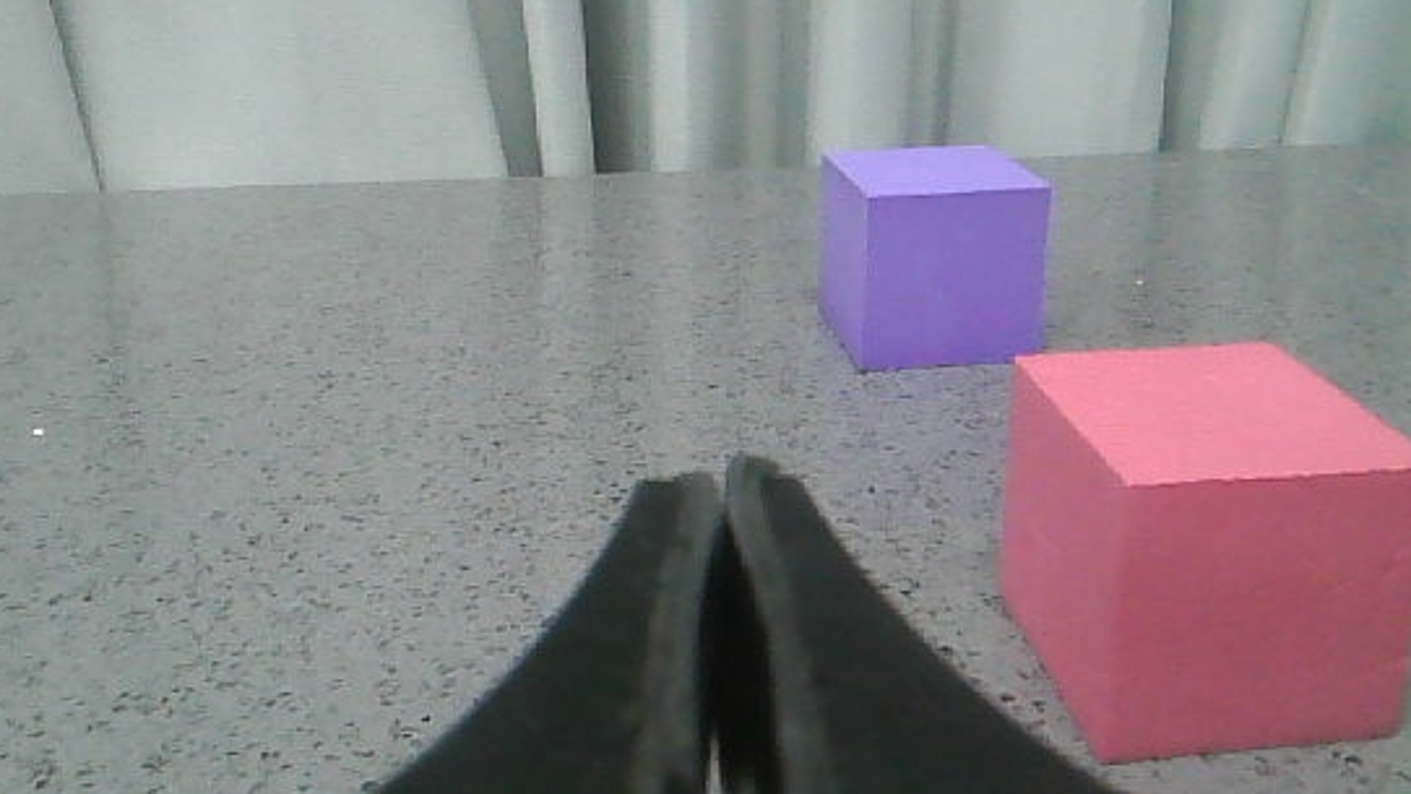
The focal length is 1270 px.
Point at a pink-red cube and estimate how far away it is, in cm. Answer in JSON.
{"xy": [1219, 524], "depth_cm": 22.7}
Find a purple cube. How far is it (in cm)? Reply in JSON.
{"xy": [935, 232], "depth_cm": 40.1}
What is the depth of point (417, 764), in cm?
7.1
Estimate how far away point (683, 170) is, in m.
0.66
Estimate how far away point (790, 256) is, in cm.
52.7
